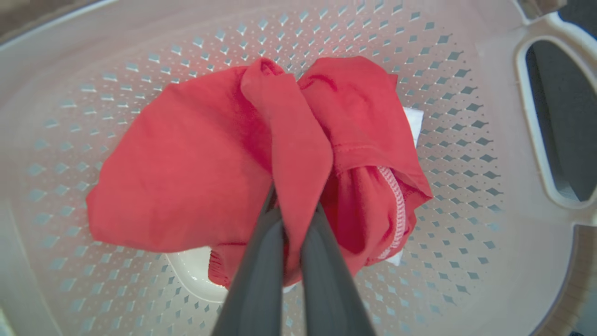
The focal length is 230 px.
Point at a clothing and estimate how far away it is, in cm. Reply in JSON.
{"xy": [196, 173], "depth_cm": 15.8}
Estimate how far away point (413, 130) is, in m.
0.188
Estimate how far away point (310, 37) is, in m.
0.164
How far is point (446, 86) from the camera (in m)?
0.165
